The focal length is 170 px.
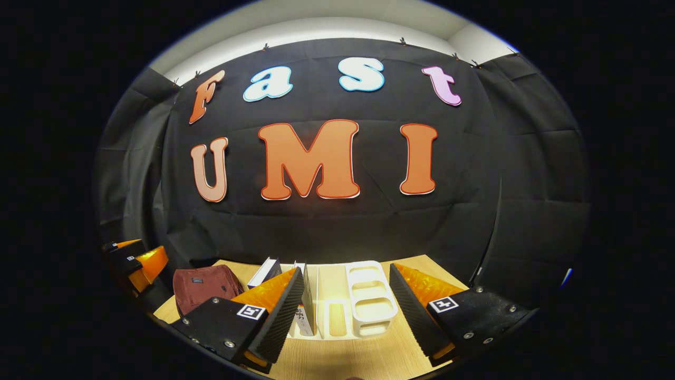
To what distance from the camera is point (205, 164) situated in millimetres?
563

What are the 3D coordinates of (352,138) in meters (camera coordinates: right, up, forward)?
(0.049, 0.218, 0.554)

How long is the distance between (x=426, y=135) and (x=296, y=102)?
0.515 meters

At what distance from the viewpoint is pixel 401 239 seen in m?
0.672

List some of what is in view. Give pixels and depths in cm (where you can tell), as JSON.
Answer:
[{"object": "wooden table", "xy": [338, 362]}, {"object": "schoolbag", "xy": [202, 287]}, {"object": "white bookshelf", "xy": [371, 298], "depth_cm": 33.7}]

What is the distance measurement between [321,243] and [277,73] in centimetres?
83.5

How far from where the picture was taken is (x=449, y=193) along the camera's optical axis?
62.3 centimetres

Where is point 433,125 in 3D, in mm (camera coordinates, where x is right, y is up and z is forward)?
(384, 314, 556)

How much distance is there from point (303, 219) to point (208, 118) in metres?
0.672

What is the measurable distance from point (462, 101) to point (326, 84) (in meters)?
0.657

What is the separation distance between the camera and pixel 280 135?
54.5cm

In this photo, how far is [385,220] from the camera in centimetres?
63.8

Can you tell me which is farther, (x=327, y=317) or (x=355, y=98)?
(x=355, y=98)

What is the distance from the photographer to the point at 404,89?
52.4 cm

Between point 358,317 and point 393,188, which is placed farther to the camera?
point 393,188

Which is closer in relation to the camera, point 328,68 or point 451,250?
point 328,68

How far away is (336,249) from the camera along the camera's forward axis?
0.671 m

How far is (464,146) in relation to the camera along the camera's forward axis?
0.579 meters
